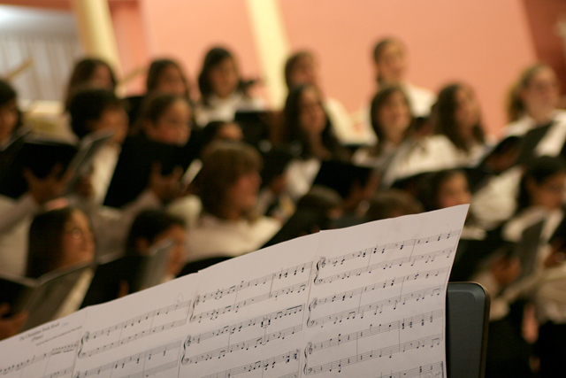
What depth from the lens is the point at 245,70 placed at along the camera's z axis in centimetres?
1033

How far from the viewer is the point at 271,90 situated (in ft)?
32.0

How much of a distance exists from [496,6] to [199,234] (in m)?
6.24

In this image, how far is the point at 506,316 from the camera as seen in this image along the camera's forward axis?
437cm

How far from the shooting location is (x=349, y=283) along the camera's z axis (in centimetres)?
132

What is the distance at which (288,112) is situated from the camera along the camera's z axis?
5156 mm

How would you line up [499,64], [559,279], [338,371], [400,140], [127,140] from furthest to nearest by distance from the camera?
[499,64], [400,140], [559,279], [127,140], [338,371]

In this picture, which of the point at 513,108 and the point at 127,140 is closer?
the point at 127,140

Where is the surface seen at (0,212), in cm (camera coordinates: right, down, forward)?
(-82, 7, 364)

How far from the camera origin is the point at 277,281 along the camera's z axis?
52.1 inches

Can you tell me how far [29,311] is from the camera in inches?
108

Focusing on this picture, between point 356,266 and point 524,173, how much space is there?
371 cm

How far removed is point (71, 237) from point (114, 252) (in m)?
0.61

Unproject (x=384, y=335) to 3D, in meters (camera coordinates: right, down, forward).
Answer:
(0.11, 0.15, 1.32)

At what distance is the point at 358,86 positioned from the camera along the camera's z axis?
1040cm

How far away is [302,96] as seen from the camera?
5129mm

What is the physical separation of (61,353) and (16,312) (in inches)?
53.9

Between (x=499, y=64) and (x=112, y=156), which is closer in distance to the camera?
(x=112, y=156)

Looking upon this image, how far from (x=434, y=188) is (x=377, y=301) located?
3293 millimetres

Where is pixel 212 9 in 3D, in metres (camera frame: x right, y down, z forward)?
(-0.58, -1.48, 10.41)

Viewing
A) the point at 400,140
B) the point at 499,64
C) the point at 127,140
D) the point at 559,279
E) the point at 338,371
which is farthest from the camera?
the point at 499,64

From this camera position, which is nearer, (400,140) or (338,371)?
(338,371)

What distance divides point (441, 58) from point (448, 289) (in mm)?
8831
